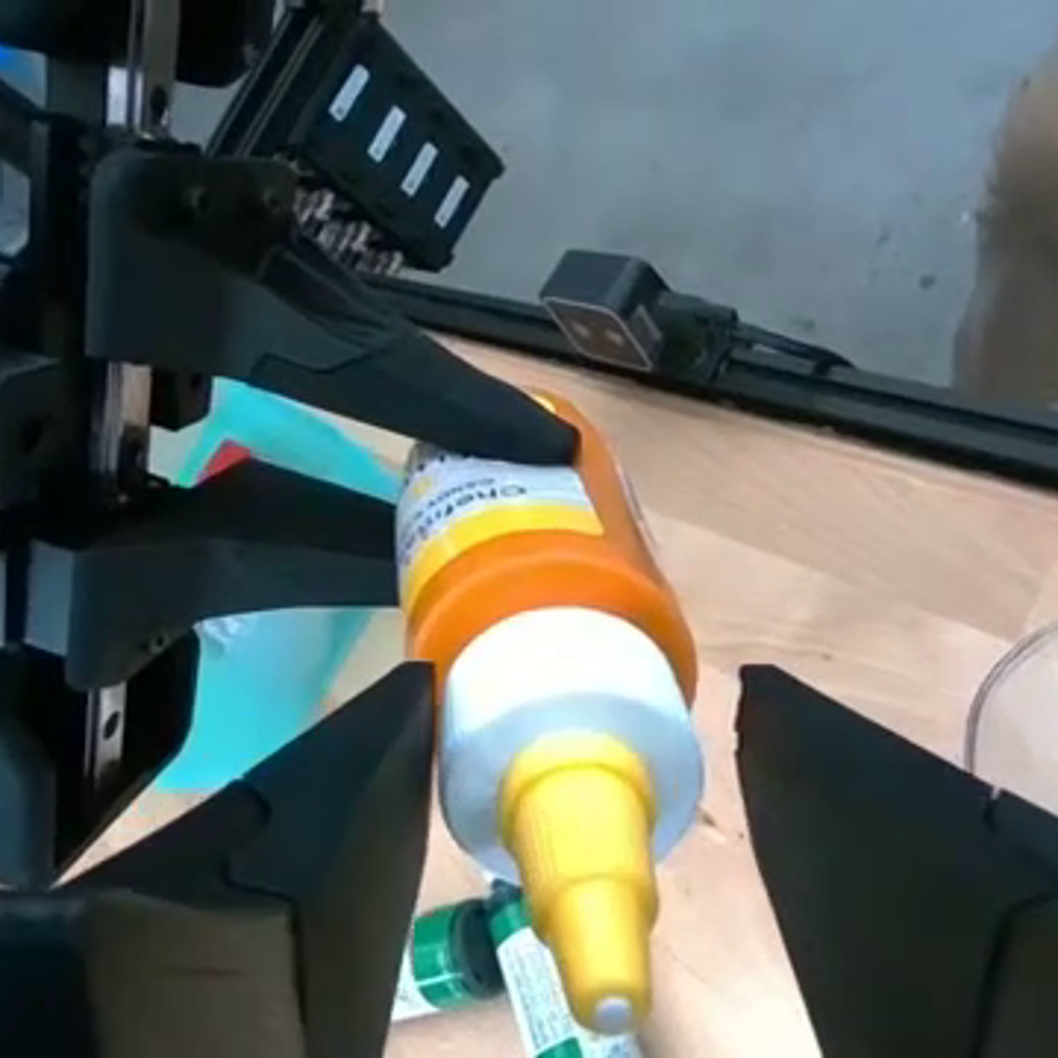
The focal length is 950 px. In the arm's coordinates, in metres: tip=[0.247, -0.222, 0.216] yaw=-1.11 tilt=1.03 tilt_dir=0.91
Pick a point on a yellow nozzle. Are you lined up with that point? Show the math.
Yellow nozzle: at (580, 865)
Spot straight below the gripper: (581, 704)
Offset right in the image ≈ 0.007 m
Offset up in the image ≈ -0.020 m
Image right, in the arm's axes = (cos(yaw), sin(yaw)) = (cos(-1.11), sin(-1.11)) = (0.445, -0.896)
Image up, in the arm's axes = (-sin(yaw), cos(yaw)) = (0.896, 0.445)
Move = offset right * image right + offset up * image up = 0.007 * (0.445, -0.896) + (-0.020) * (0.896, 0.445) = (-0.015, -0.015) m
Goal = tip + move = (0.247, -0.222) + (-0.015, -0.015) = (0.232, -0.237) m
Length of the move = sqrt((-0.015)^2 + (-0.015)^2) = 0.021 m
Lined up (within 0.02 m)? 0.021 >= 0.02, so no
